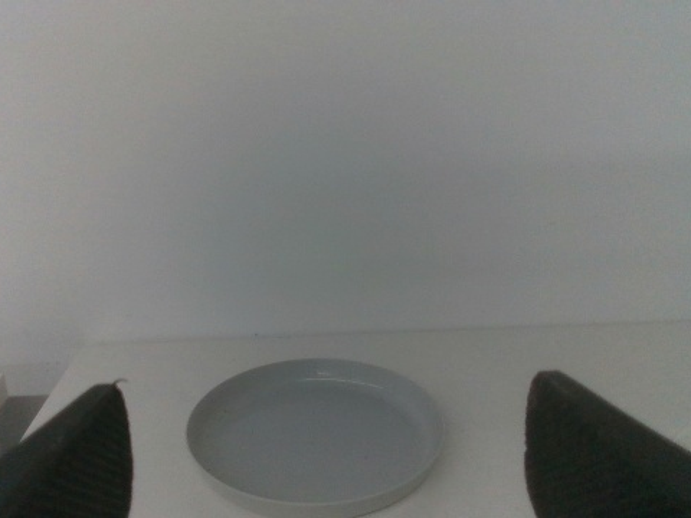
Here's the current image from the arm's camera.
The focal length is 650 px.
**Question:** Which is at a greater distance from the camera, point <272, 455> or point <19, 81>?
**Answer:** point <19, 81>

**Question:** What depth does the camera see point <166, 223> at? Roughly is fine.
**Answer:** 60 cm

**Question:** How far is point <644, 177> from where the picture was taken? Roughly is fine.
**Answer:** 63 cm

**Question:** At what distance from the camera does point <346, 176> appear? Roughly is fine.
**Answer:** 60 cm

**Question:** Give me the direct distance from point <19, 81> to point <159, 61>. Roughly is fine.
**Answer:** 12 cm

**Question:** Camera distance of point <518, 118>? Roughly is fine.
**Answer:** 60 cm

**Question:** Can you measure point <518, 118> to point <644, 177>? Roughly is fine.
**Answer:** 14 cm

